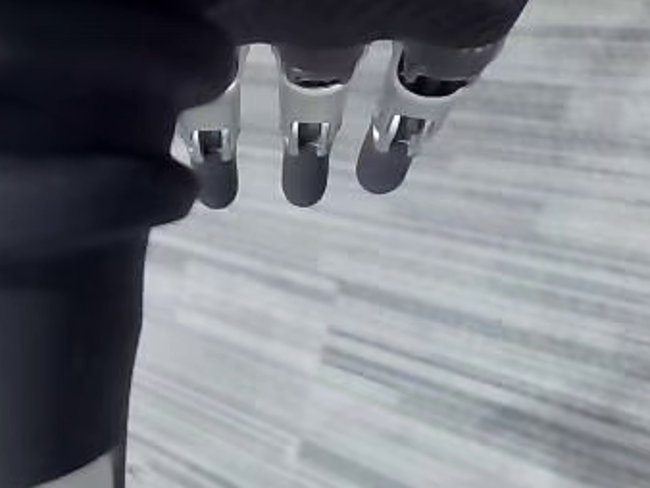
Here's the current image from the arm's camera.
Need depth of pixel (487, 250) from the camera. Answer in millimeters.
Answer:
656 mm
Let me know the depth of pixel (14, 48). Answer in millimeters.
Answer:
48 mm
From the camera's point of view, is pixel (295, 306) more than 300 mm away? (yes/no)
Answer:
Yes
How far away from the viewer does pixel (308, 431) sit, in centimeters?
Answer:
71.1 cm
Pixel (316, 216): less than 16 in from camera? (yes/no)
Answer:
No
